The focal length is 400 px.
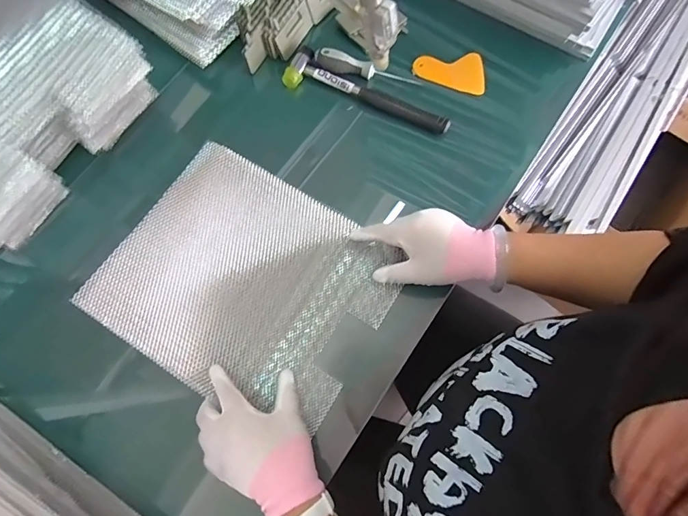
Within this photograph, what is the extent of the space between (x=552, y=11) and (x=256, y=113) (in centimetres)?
69.5

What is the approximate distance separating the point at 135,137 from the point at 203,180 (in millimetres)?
167

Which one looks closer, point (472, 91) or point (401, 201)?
point (472, 91)

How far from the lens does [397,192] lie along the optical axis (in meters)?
1.159

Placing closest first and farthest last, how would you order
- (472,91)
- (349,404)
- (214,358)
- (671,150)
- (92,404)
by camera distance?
(214,358)
(472,91)
(349,404)
(92,404)
(671,150)

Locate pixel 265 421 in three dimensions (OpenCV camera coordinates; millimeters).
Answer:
(-81, 169, 411)

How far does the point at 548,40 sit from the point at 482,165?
350 millimetres

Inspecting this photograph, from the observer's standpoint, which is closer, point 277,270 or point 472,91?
point 277,270

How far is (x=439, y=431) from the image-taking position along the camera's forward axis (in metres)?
0.312

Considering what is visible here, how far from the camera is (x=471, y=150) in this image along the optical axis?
36.06 inches

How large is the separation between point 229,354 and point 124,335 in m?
0.123

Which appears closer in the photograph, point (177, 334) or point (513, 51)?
point (177, 334)

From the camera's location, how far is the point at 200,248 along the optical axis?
1.685ft

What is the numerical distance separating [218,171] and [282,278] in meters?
0.174

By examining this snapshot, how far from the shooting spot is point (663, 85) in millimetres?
759

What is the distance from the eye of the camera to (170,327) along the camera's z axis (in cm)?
47.5

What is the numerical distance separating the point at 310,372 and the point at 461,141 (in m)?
0.660

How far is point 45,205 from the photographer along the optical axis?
50.8 cm

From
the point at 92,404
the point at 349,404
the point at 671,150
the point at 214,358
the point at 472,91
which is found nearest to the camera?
the point at 214,358

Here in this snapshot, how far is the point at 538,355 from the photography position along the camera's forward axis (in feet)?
0.986

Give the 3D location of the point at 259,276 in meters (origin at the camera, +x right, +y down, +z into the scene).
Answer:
(-0.108, 0.023, 0.504)

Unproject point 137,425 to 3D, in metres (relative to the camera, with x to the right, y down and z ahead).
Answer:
(-0.490, 0.398, 0.933)

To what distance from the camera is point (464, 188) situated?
0.998 metres
